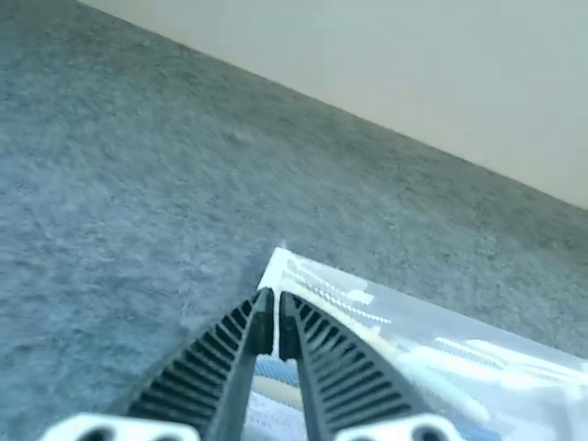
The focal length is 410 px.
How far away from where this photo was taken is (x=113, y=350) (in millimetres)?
210

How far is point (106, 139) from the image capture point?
12.54 inches

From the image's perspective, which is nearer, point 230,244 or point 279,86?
point 230,244

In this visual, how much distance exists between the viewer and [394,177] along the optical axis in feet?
1.26

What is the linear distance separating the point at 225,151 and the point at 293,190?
0.07m

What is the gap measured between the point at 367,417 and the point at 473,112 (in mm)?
393

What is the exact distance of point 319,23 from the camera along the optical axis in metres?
0.40

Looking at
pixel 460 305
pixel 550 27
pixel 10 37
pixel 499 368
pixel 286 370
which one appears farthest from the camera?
pixel 10 37

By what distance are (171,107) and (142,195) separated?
11.6 centimetres

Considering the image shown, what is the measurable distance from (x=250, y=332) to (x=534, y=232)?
35.3cm

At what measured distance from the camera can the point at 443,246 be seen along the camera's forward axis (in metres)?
0.33

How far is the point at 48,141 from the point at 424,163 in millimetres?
326

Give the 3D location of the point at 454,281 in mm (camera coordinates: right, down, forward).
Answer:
(112, 45, 310)

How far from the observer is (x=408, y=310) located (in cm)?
27.8

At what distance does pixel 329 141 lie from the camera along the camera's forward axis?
39.8 cm

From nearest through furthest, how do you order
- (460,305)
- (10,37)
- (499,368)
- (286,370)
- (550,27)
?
(286,370) → (499,368) → (460,305) → (550,27) → (10,37)

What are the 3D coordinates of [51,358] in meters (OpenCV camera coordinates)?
(-0.121, 0.066, 0.200)

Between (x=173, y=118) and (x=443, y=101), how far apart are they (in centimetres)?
25.9

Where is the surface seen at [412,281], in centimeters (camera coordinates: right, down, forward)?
(7.8, 4.4, 29.8)

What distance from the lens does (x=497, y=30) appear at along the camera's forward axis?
1.189 ft

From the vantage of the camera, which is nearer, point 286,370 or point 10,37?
point 286,370

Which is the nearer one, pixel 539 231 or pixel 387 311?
pixel 387 311

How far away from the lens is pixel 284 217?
0.31 m
